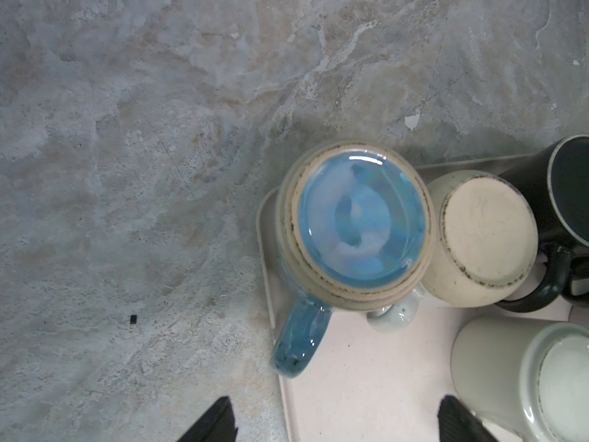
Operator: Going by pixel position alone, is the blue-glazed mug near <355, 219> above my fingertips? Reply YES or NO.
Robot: YES
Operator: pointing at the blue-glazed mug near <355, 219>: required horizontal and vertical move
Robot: 1.1 centimetres right, then 4.0 centimetres up
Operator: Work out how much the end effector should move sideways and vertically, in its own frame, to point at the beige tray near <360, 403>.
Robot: 2.3 centimetres right, then 12.1 centimetres down
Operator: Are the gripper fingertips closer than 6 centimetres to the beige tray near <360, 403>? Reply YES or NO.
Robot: NO
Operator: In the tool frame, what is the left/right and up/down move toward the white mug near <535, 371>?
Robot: 12.9 centimetres right, then 5.4 centimetres down
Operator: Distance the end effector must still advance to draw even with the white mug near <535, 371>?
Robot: 6.2 centimetres
